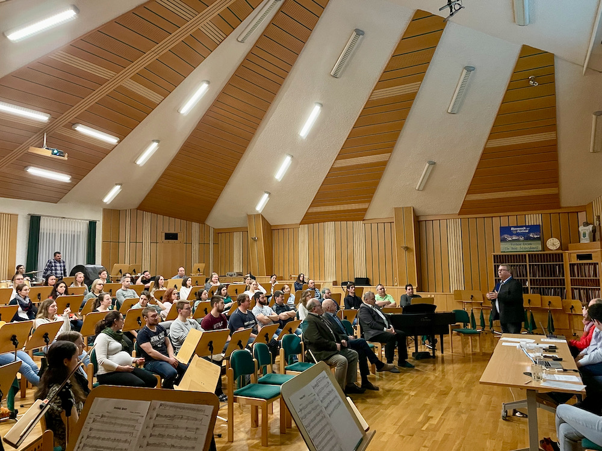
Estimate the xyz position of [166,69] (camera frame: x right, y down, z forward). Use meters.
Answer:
(-2.52, -2.93, 8.22)

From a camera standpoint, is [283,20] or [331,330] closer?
[331,330]

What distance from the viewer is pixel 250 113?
34.0 ft

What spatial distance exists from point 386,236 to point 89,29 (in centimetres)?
976

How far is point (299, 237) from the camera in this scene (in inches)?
600

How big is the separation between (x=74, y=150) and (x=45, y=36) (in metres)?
3.72

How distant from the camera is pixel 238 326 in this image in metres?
6.01

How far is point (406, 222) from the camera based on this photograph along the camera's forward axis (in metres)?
13.2

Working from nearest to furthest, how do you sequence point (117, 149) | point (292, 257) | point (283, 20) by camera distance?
point (283, 20) < point (117, 149) < point (292, 257)

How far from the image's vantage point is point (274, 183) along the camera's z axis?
13.2m

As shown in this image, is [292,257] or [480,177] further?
[292,257]

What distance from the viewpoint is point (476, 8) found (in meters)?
6.77

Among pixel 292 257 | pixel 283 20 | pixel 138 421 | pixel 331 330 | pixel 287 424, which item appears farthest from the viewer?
pixel 292 257

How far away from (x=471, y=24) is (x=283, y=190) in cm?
741

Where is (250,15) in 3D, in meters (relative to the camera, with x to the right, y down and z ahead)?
(-0.93, -3.83, 7.98)

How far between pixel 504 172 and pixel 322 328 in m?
7.76

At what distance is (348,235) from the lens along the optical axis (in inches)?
566

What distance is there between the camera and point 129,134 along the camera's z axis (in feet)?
32.5

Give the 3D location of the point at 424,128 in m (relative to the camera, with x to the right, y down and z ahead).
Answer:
(2.90, -2.29, 10.33)

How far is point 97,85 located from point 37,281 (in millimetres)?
6312

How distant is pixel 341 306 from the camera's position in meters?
12.0

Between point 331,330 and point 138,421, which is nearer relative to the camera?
point 138,421

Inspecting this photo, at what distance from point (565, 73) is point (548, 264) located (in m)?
5.31
